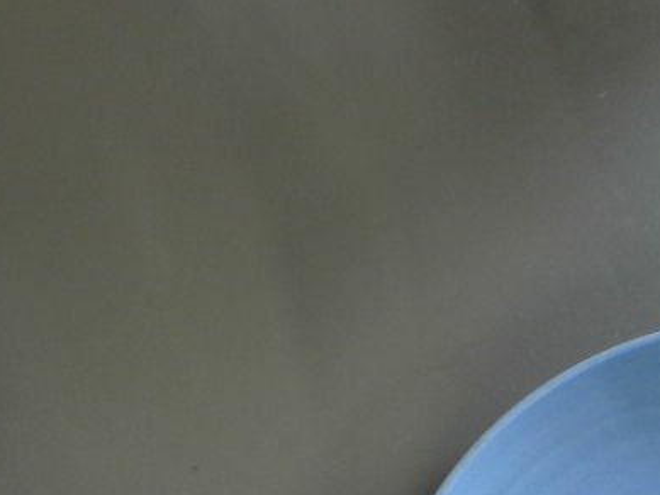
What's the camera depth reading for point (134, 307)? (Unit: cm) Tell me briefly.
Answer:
Close to 24 cm.
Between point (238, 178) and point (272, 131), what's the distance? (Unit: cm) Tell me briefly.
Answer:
Around 2 cm, point to point.
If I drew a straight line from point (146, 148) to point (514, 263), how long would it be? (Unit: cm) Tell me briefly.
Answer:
Best guess: 12 cm.
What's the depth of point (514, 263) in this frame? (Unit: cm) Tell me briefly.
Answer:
It's roughly 26 cm from the lens.
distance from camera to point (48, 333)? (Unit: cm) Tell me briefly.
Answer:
24 cm from the camera.
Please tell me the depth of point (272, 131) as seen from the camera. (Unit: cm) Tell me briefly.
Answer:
I'd say 26 cm.
